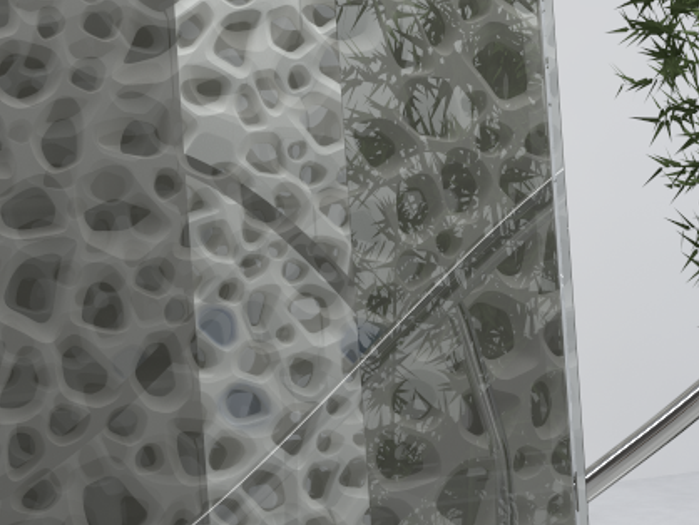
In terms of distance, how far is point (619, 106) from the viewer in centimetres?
963

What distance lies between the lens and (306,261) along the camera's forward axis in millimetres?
1711

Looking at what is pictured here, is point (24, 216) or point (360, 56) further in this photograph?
point (360, 56)

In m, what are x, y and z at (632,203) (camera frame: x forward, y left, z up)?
(9.66, -1.83, 0.38)

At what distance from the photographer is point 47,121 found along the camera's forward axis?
162cm

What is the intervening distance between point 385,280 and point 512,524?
1.10 feet

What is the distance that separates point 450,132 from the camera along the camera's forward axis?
1.77m

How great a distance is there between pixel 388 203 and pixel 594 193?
7.98 meters

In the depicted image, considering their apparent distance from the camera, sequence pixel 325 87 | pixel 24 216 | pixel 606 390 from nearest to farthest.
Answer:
pixel 24 216, pixel 325 87, pixel 606 390

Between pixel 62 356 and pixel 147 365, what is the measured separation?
0.10 m

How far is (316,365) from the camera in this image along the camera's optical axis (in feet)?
5.63

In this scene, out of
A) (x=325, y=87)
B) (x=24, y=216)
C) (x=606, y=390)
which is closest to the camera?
(x=24, y=216)

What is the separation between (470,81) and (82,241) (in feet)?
1.65

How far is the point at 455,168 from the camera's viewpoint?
1.77 meters

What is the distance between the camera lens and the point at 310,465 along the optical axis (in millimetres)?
1713

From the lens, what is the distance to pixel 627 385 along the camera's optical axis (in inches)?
380

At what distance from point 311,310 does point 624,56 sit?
8249 mm

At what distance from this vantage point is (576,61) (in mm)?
9532

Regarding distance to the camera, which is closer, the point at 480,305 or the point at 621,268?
the point at 480,305

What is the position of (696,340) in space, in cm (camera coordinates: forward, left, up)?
(980, -226, -51)

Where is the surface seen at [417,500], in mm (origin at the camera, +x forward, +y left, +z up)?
(1753, -79, -280)

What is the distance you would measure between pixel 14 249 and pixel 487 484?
0.62m

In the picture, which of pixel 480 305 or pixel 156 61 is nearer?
pixel 156 61
